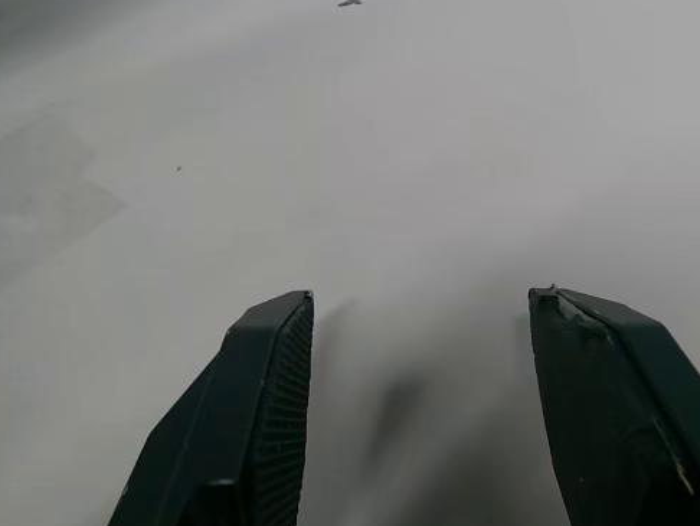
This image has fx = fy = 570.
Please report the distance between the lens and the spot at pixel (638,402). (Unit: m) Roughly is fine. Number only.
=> 0.06
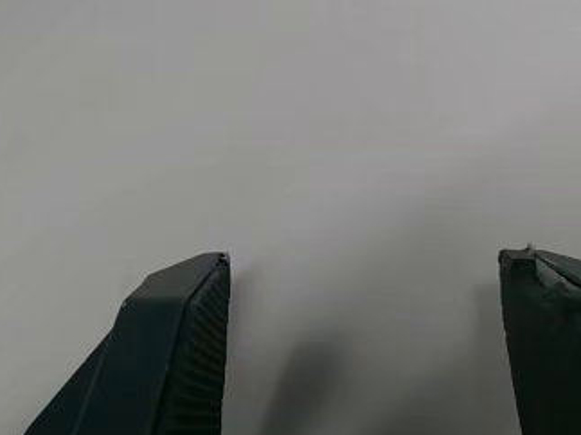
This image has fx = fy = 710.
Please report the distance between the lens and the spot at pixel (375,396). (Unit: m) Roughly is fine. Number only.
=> 0.11
